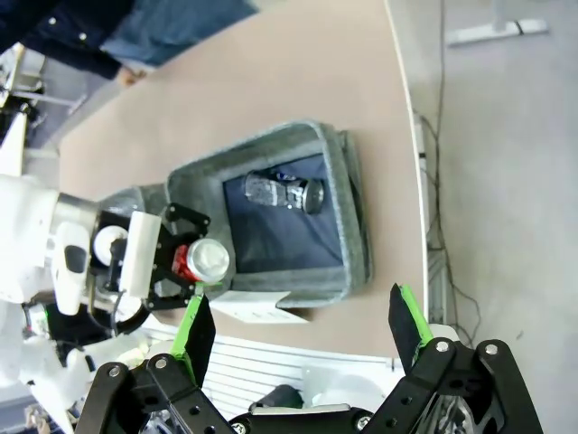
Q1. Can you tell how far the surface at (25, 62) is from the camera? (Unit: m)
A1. The camera is 3.029 m from the surface at (25, 62).

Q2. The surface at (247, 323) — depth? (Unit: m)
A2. Roughly 0.561 m from the viewpoint.

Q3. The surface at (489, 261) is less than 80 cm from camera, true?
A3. no

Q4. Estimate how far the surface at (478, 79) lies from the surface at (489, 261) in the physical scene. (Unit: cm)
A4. Looks like 70.1 cm.

